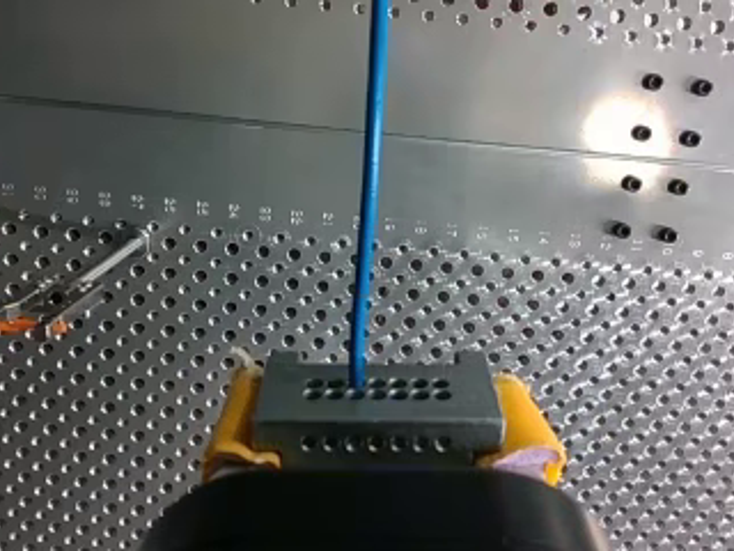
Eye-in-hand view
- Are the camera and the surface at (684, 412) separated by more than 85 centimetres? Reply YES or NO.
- NO
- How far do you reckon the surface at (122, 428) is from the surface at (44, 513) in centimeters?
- 9.3 centimetres
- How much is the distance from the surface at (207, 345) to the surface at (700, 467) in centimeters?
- 35.9 centimetres
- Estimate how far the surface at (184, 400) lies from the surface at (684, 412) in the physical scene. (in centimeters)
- 34.8 centimetres
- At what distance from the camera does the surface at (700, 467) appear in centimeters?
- 49.2 centimetres
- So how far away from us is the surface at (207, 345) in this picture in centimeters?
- 46.4 centimetres
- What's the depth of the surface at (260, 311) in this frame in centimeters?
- 46.0 centimetres
